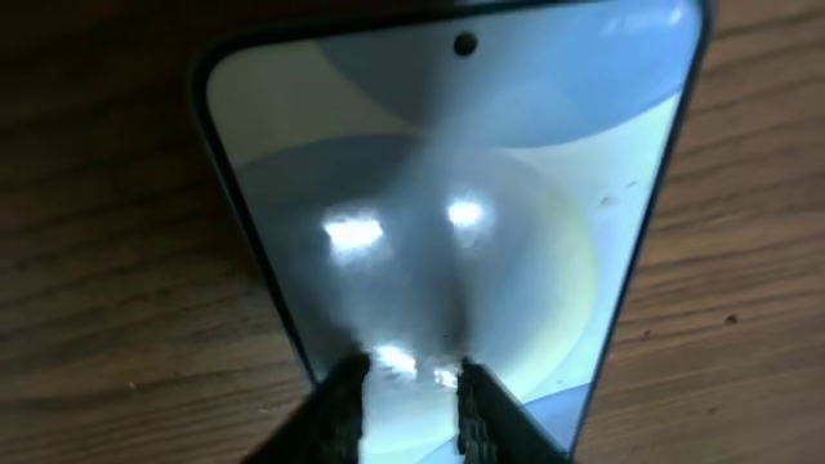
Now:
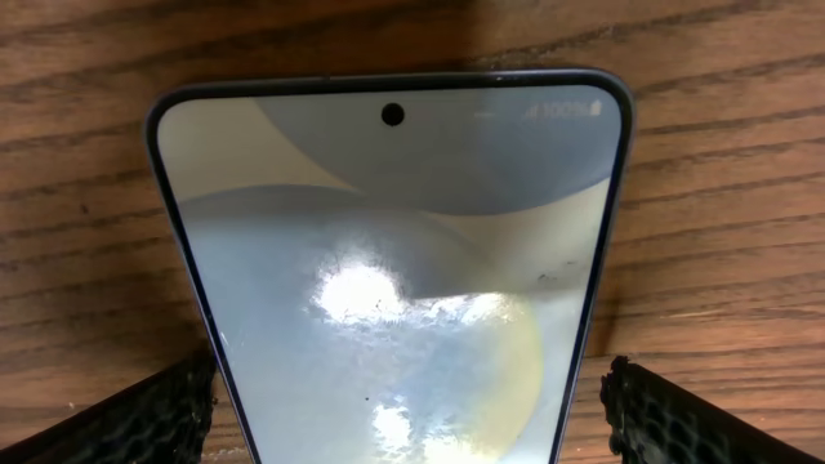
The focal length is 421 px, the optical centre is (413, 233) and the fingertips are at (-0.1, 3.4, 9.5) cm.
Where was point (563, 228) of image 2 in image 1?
[631, 149]
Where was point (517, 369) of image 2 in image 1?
[574, 292]
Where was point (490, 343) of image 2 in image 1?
[551, 271]
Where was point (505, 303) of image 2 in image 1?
[568, 231]
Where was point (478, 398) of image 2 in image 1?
[538, 323]
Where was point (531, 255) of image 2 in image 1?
[598, 180]
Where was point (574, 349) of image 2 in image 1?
[627, 265]
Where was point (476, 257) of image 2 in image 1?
[544, 188]
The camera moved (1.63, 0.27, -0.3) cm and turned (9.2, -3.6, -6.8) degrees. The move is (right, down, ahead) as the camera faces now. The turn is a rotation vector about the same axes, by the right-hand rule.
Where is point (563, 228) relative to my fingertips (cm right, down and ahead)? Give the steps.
Match in image 1: (631, 149)
Lens distortion: small
Corrected for the turn = (631, 149) rotated by (-9.2, 3.6, 6.8) degrees = (667, 244)
Parallax in x = 667 - 563 = 104 px
Pixels from centre = 667 - 413 = 254 px
Depth = (focal length * move right - pixels from centre * move ahead) / parallax = (421 * 1.63 - 254 * (-0.3)) / 104 = (686.23 - (-76.2)) / 104 = 762.43 / 104 = 7.3 cm
Right of the camera = (x - centre x) * depth / focal length = (563 - 413) * 7.3 / 421 = 2.6 cm
Down from the camera = (y - centre y) * depth / focal length = (228 - 233) * 7.3 / 421 = -0.1 cm
From the fingertips = (right, down, depth) - fingertips = (2.6, -0.1, 7.3) - (-0.1, 3.4, 9.5) = (2.7, -3.5, -2.2) cm
Is that point where the fingertips would close? no
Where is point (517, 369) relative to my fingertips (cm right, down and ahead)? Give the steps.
Match in image 1: (574, 292)
Lens distortion: small
Corrected for the turn = (574, 292) rotated by (-9.2, 3.6, 6.8) degrees = (600, 388)
Parallax in x = 600 - 517 = 83 px
Pixels from centre = 600 - 413 = 187 px
Depth = (focal length * move right - pixels from centre * move ahead) / parallax = (421 * 1.63 - 187 * (-0.3)) / 83 = (686.23 - (-56.1)) / 83 = 742.33 / 83 = 8.9 cm
Right of the camera = (x - centre x) * depth / focal length = (517 - 413) * 8.9 / 421 = 2.2 cm
Down from the camera = (y - centre y) * depth / focal length = (369 - 233) * 8.9 / 421 = 2.9 cm
From the fingertips = (right, down, depth) - fingertips = (2.2, 2.9, 8.9) - (-0.1, 3.4, 9.5) = (2.3, -0.5, -0.6) cm
Is that point where the fingertips would close? maybe
